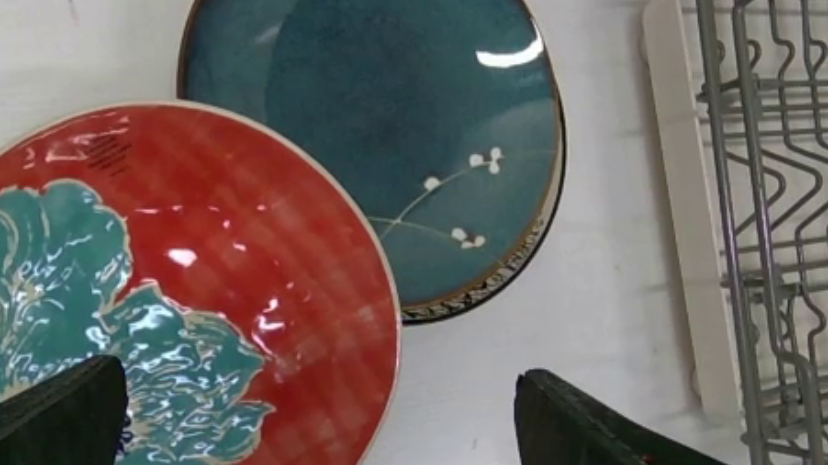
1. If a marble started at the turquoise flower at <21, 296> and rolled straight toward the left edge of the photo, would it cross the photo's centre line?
No.
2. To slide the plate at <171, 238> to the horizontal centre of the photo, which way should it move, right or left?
Right.
